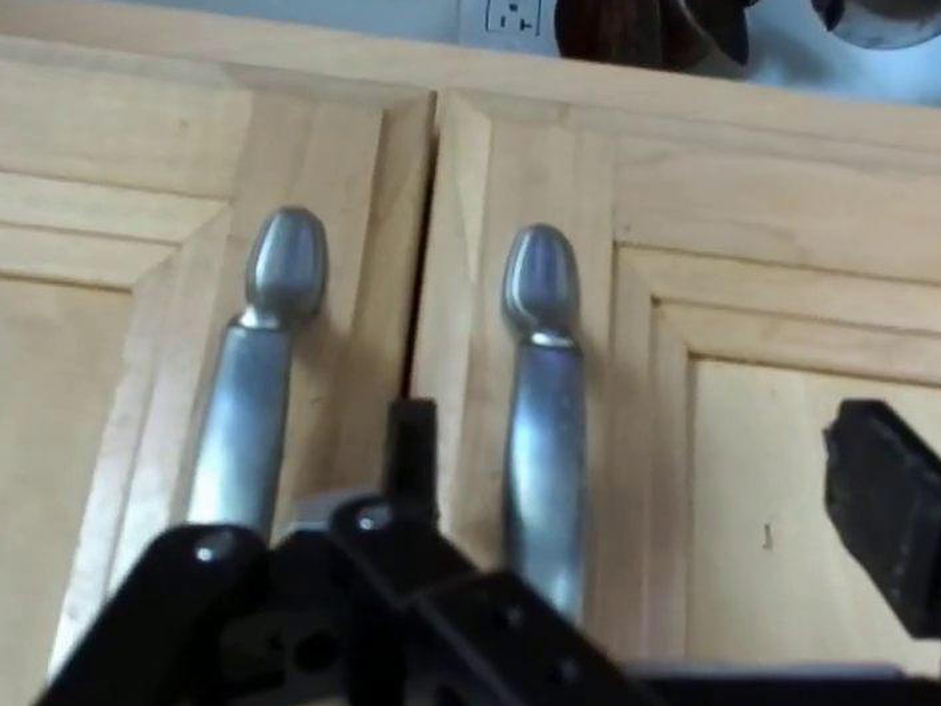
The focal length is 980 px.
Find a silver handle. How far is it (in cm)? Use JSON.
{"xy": [543, 295], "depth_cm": 19.5}
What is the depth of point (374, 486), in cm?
18.7
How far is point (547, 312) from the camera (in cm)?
19.3
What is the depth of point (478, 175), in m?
0.21
